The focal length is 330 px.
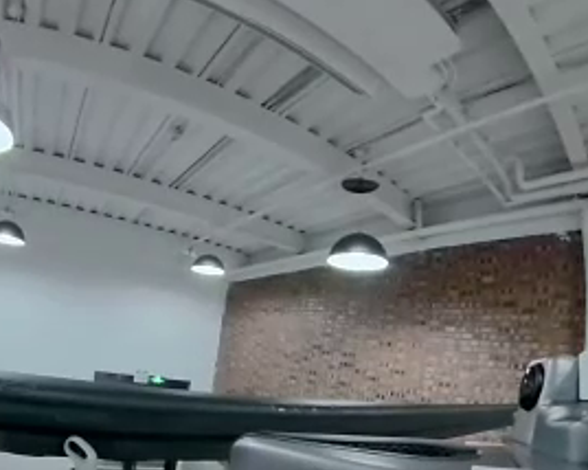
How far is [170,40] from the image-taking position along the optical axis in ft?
7.159

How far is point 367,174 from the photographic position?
145.55 inches

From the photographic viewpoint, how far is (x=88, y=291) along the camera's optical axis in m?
4.582

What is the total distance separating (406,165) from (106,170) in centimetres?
332.2

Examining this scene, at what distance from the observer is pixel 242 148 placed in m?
3.544

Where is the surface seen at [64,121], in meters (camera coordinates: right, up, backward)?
(-2.105, 1.274, -2.802)

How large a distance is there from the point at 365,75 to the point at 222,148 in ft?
5.808

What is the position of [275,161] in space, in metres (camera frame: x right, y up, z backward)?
(-0.178, 0.788, -3.781)

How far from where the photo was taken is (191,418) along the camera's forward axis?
30.4 centimetres

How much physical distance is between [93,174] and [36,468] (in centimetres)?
468.3

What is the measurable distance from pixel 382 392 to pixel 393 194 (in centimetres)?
217.3

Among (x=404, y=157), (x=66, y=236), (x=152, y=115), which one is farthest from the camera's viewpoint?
(x=66, y=236)

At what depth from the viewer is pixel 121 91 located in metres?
2.121

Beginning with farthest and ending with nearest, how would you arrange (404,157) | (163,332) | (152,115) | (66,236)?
(163,332)
(66,236)
(404,157)
(152,115)

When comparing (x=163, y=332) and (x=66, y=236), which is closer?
(x=66, y=236)

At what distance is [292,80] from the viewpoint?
265.8 cm

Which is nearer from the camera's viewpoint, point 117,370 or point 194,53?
point 194,53

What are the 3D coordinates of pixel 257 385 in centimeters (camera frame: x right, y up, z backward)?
(-46.8, -244.2, -519.6)

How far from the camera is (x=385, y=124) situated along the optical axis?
10.278ft

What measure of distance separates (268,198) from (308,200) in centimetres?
51.6

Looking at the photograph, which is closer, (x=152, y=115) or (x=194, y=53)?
(x=194, y=53)

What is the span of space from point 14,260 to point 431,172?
562.3 cm

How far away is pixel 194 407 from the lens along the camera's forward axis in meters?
0.312
